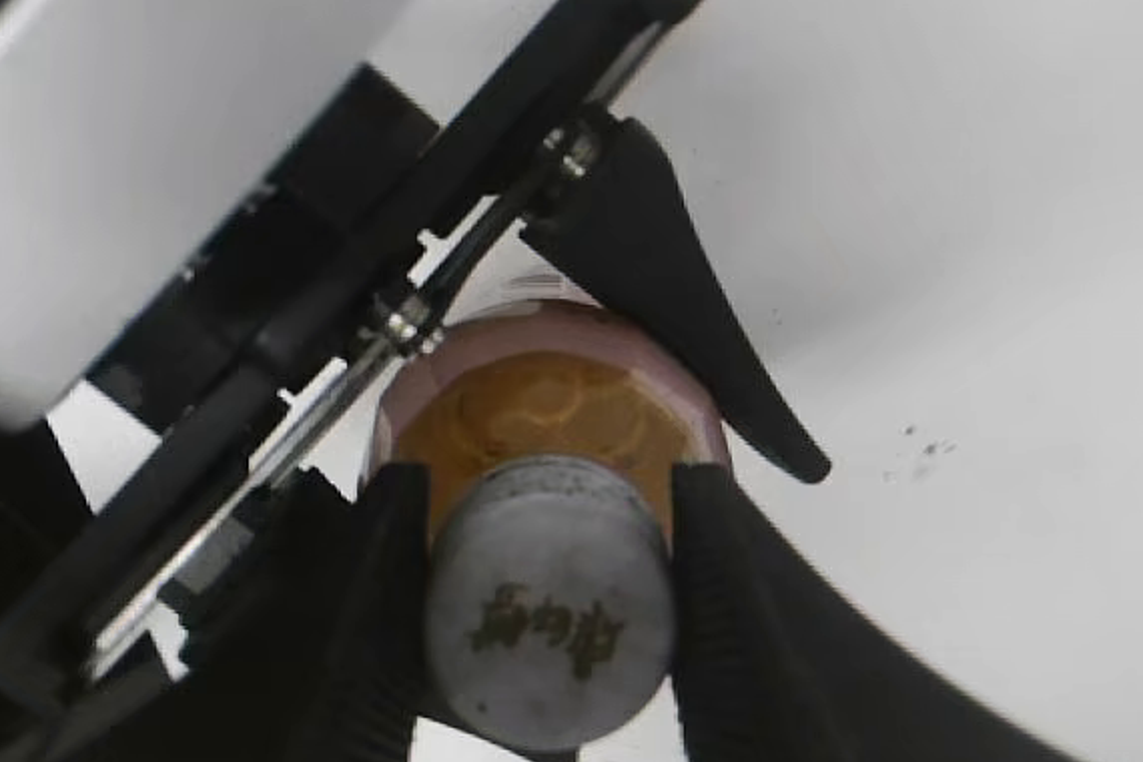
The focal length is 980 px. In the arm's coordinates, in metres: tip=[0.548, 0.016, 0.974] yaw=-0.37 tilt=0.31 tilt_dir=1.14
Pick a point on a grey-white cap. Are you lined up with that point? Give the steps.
Grey-white cap: pixel (546, 602)
Going straight down, the gripper lands at: (554, 542)
Error right in the picture ≈ -0.002 m
Error up in the picture ≈ -0.002 m
Picture right, in the arm's axes = (cos(yaw), sin(yaw)) = (cos(-0.37), sin(-0.37)) = (0.932, -0.362)
Picture up, in the arm's axes = (-sin(yaw), cos(yaw)) = (0.362, 0.932)
Move = error right · picture right + error up · picture up = -0.002 · (0.932, -0.362) + (-0.002) · (0.362, 0.932) = (-0.003, -0.001) m
Goal = tip + move = (0.548, 0.016) + (-0.003, -0.001) = (0.545, 0.015) m
Length of the move = √((-0.003)² + (-0.001)²) = 0.003 m
Lined up (within 0.02 m)? 0.003 < 0.02, so yes
